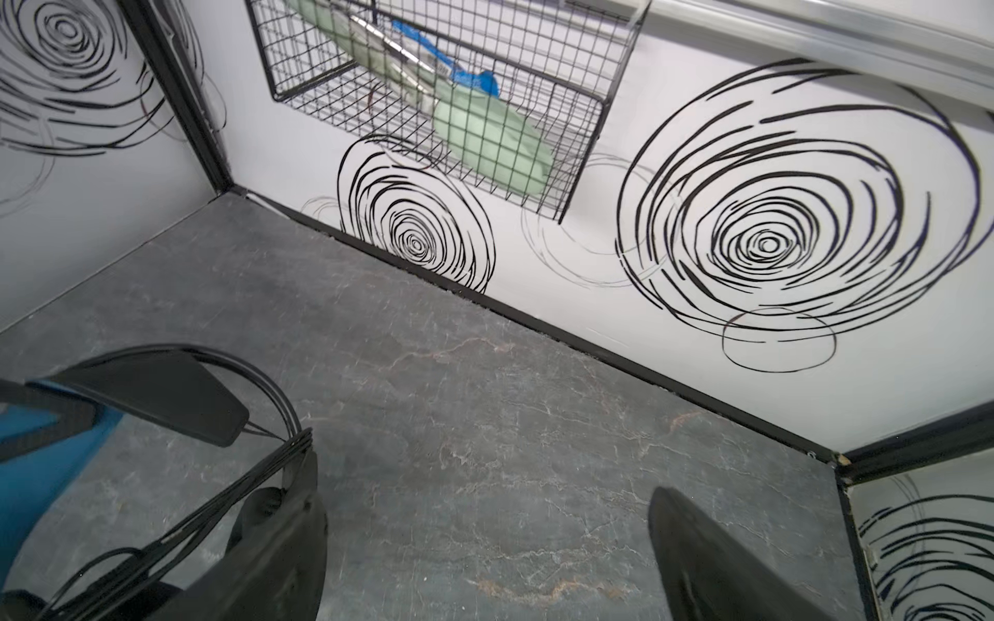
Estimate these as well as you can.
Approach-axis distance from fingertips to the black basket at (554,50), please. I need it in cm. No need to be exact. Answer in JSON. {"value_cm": 33}
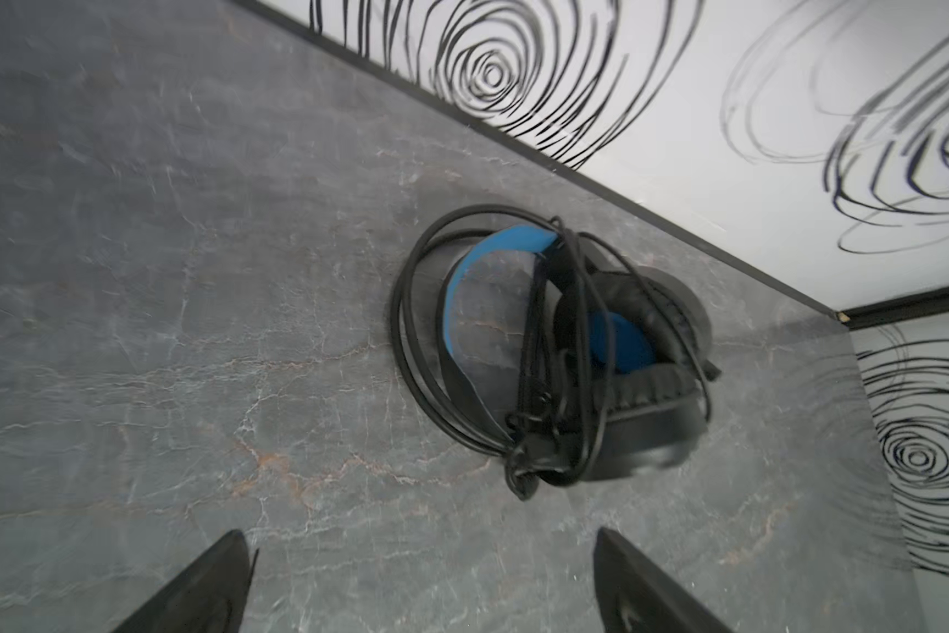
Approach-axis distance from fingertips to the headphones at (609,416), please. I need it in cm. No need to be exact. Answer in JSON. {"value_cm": 11}
